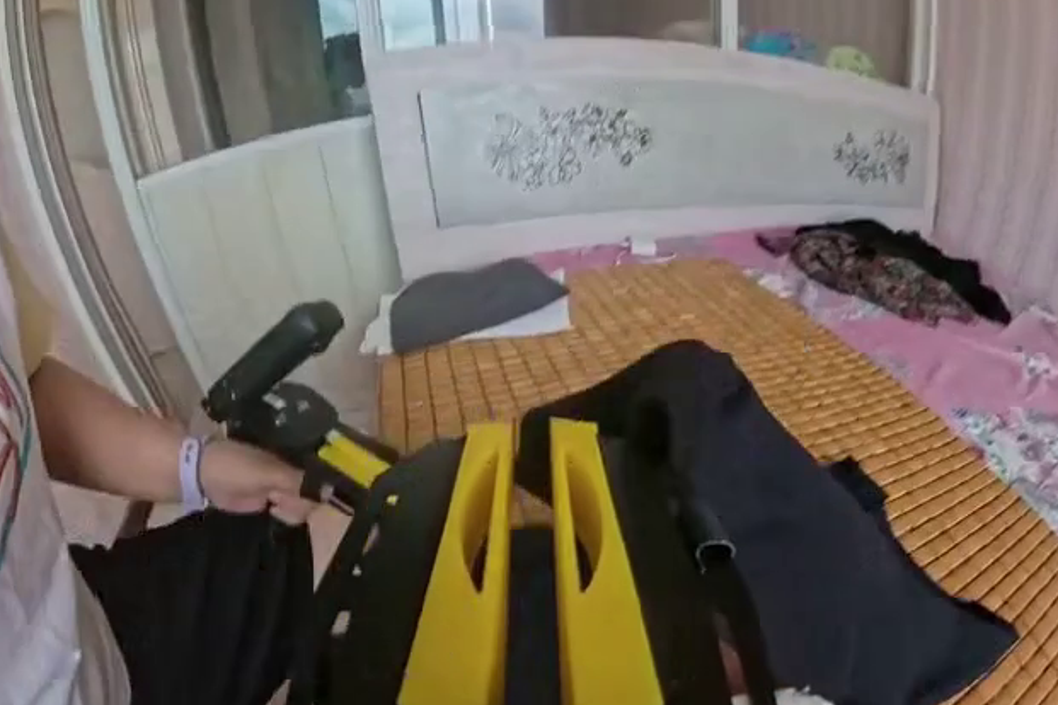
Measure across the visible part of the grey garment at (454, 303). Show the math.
Actual size ≈ 33.3 cm
Endpoints: (390, 323), (547, 276)
Size in pixels = sqrt((547 - 390)^2 + (323 - 276)^2) = 164 px
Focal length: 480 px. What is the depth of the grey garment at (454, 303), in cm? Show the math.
Depth = focal length * actual size / size in pixels = 480 * 33.3 / 164 = 97.5 cm
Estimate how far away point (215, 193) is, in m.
1.064
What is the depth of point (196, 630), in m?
0.365
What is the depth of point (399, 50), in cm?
90.1
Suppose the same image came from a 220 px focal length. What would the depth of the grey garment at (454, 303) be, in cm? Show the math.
Depth = focal length * actual size / size in pixels = 220 * 33.3 / 164 = 44.7 cm
